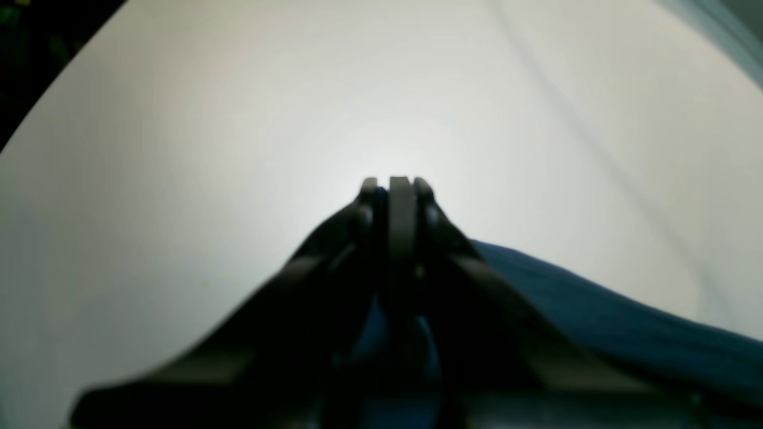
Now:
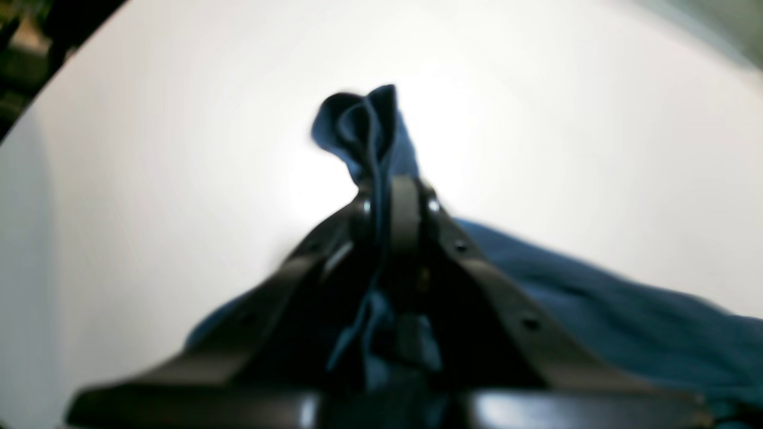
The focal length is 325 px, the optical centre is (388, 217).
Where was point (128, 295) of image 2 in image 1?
out of view
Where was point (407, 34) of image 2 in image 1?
[474, 103]
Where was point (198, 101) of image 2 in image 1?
[171, 223]
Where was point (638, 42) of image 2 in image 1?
out of view
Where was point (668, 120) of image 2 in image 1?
out of view
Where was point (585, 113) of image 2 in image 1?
[707, 239]
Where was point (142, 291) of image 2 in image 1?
out of view
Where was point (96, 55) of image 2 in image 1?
[31, 137]
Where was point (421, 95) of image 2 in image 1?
[489, 214]
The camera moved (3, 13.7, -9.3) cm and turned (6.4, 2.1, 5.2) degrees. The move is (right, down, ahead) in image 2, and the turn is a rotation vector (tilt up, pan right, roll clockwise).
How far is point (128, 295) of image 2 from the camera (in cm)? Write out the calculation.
Same point in image 1: out of view, so can't triangulate
Depth ≈ 20.7 cm
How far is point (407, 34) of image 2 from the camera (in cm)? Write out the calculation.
Same point in image 1: (474, 103)
Lens distortion: small
Without the rotation = (474, 103) rotated by (-6.4, -2.1, -5.2) degrees = (450, 137)
Disparity in y = 137 − 34 = 103 px
Pixels from centre = 137 − 217 = -80 px
Depth = (focal length × move down − pixels from centre × move ahead) / disparity = (325 × 13.7 − (-80) × (-9.3)) / 103 = (4452.5 − 744) / 103 = 3708.5 / 103 = 36.0 cm
